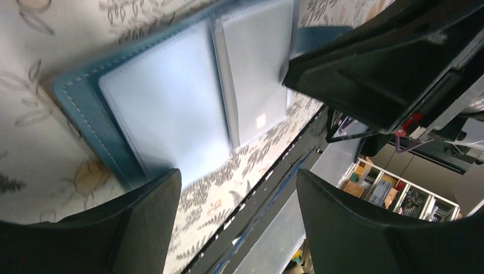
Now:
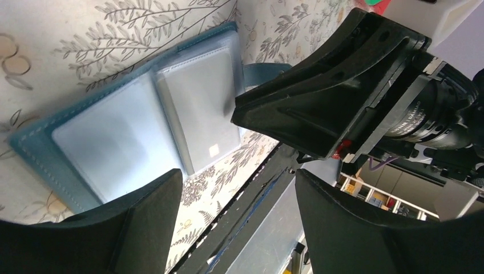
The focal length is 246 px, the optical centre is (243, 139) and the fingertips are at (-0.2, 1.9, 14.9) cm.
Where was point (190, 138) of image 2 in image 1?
[241, 104]
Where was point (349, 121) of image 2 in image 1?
[426, 86]
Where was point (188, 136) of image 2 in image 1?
[240, 101]
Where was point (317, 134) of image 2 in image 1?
[377, 104]
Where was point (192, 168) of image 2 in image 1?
[237, 140]
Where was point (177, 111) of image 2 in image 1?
[231, 70]
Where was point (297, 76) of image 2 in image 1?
[366, 32]
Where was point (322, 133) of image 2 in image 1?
[387, 101]
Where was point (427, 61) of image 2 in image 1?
out of view
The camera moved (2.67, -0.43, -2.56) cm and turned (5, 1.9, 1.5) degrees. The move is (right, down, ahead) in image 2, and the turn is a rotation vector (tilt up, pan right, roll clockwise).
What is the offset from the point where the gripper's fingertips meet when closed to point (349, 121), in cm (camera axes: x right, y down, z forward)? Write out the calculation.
Match in image 1: (426, 86)
Lens distortion: small
With the camera's turn undone = (426, 86) rotated by (-5, -1.9, -1.5) degrees = (410, 105)
Parallax in x = 410 − 349 = 61 px
Pixels from centre = 410 − 243 = 167 px
Depth = (focal length × move right − pixels from centre × move ahead) ÷ parallax = (246 × 2.67 − 167 × (-2.56)) ÷ 61 = (656.82 − (-427.52)) ÷ 61 = 1084.34 ÷ 61 = 17.8 cm
Right of the camera = (x − centre x) × depth ÷ focal length = (349 − 243) × 17.8 ÷ 246 = 7.7 cm
Down from the camera = (y − centre y) × depth ÷ focal length = (121 − 139) × 17.8 ÷ 246 = -1.3 cm
Offset = (right, down, depth) − fingertips = (7.7, -1.3, 17.8) − (-0.2, 1.9, 14.9) = (7.9, -3.2, 2.9) cm
Between the fingers? no
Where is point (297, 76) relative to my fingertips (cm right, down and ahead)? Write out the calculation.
Match in image 1: (366, 32)
Lens distortion: small
With the camera's turn undone = (366, 32) rotated by (-5, -1.9, -1.5) degrees = (350, 55)
Parallax in x = 350 − 297 = 53 px
Pixels from centre = 350 − 243 = 107 px
Depth = (focal length × move right − pixels from centre × move ahead) ÷ parallax = (246 × 2.67 − 107 × (-2.56)) ÷ 53 = (656.82 − (-273.92)) ÷ 53 = 930.74 ÷ 53 = 17.6 cm
Right of the camera = (x − centre x) × depth ÷ focal length = (297 − 243) × 17.6 ÷ 246 = 3.9 cm
Down from the camera = (y − centre y) × depth ÷ focal length = (76 − 139) × 17.6 ÷ 246 = -4.5 cm
Offset = (right, down, depth) − fingertips = (3.9, -4.5, 17.6) − (-0.2, 1.9, 14.9) = (4.1, -6.4, 2.7) cm
Between the fingers? no
